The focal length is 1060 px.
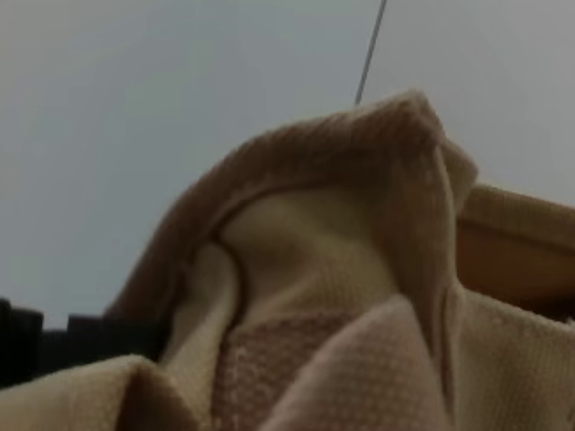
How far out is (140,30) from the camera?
0.755m

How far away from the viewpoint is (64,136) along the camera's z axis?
76.1cm

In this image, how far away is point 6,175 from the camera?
77.6 centimetres

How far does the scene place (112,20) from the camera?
0.770 metres

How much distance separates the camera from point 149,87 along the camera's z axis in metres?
0.739

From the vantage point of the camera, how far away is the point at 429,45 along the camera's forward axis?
0.646 m

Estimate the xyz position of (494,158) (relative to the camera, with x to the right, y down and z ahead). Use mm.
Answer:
(118, -33, 605)

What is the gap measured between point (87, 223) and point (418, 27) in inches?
10.30

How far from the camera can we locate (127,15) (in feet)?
2.508

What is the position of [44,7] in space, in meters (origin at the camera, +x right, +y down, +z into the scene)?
(-0.182, -0.156, 0.802)

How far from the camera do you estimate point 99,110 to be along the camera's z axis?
2.471 ft

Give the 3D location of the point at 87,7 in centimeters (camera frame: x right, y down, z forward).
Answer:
(-14.7, -15.2, 78.3)

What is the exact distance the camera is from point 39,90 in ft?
2.565

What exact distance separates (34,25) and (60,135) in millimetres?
97

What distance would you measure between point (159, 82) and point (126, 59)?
37 millimetres
